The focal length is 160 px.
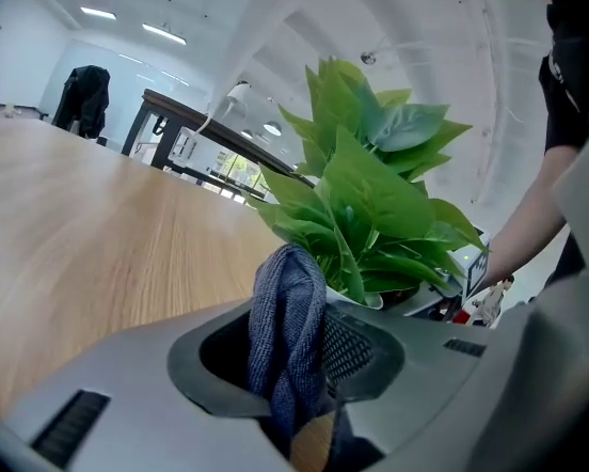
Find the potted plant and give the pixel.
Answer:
(370, 206)

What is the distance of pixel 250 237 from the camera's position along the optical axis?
37.4 centimetres

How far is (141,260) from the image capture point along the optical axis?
5.40 inches

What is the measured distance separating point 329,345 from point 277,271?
0.170 feet

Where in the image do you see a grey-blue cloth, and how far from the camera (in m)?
(285, 323), 0.089 m

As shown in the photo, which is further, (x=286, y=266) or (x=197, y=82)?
(x=197, y=82)

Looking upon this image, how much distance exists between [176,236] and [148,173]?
1.149 ft

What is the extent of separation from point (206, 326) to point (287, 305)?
45 millimetres

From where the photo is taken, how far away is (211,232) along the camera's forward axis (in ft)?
0.954

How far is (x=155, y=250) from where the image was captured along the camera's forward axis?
163 millimetres

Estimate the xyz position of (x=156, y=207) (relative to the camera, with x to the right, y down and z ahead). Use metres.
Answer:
(-0.261, -0.049, 0.242)

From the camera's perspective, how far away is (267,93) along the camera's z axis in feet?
11.119

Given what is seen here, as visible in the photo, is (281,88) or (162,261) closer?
(162,261)

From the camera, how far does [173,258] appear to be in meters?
0.172

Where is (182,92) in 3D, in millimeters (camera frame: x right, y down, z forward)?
(-2784, -3590, 2592)

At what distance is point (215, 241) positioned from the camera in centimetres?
26.9

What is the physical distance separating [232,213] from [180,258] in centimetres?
30.4

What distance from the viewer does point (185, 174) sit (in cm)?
58.7

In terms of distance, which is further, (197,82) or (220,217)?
(197,82)
